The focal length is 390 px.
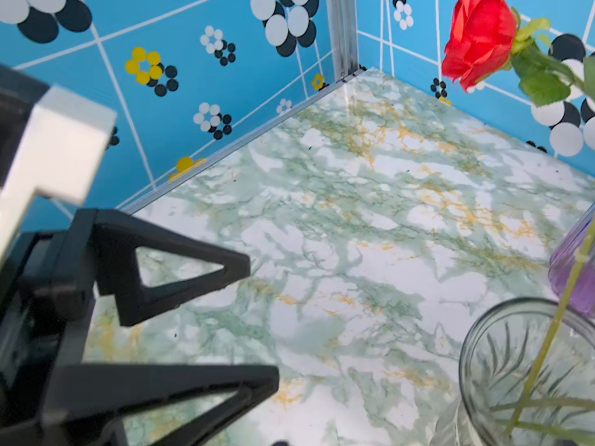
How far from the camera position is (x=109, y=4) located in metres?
0.560

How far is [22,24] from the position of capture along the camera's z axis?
0.521 metres

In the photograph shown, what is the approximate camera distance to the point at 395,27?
2.358 feet

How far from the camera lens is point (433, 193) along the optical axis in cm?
58.2

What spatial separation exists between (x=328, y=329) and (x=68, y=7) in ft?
1.468

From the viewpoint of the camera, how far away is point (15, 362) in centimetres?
18.8

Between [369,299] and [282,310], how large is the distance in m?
0.106

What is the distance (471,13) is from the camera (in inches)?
10.35

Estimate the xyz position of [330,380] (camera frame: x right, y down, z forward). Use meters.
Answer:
(0.038, 0.161, 0.428)

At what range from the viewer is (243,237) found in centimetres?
57.6

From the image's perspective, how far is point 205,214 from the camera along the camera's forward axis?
0.614m

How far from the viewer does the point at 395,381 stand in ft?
1.352

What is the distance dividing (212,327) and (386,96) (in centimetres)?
51.2

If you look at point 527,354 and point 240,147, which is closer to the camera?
point 527,354

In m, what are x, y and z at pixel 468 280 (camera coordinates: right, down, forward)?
(0.225, 0.071, 0.475)

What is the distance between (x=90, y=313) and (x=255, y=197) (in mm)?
409

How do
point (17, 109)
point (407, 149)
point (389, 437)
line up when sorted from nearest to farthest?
point (17, 109)
point (389, 437)
point (407, 149)

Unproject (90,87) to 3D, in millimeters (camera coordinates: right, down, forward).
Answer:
(-242, -156, 589)

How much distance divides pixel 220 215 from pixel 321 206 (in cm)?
14.1

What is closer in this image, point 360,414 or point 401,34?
point 360,414

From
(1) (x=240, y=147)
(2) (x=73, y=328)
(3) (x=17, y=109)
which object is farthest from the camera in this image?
(1) (x=240, y=147)

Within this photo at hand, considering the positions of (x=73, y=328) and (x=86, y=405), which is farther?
(x=73, y=328)

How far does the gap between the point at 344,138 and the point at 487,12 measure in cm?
43.2
